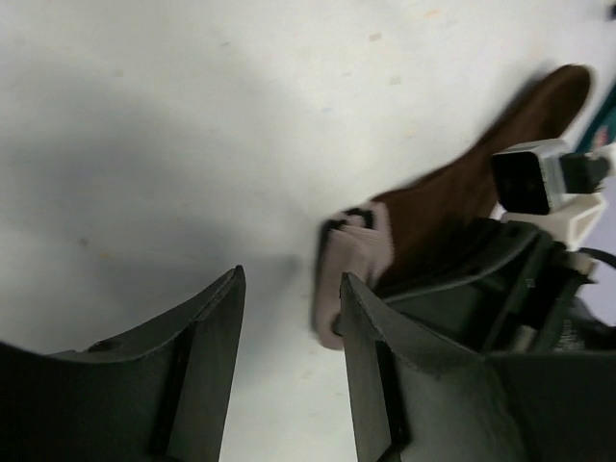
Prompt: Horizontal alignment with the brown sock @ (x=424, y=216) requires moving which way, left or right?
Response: right

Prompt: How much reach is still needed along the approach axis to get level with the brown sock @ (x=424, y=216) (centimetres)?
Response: 7.3 centimeters

